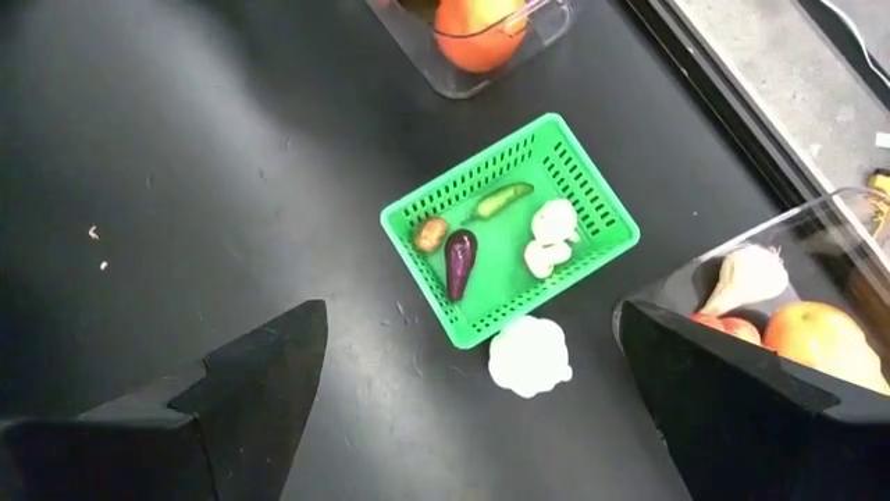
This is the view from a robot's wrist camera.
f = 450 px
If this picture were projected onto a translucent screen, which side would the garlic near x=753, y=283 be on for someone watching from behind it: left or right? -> left
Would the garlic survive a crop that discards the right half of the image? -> no
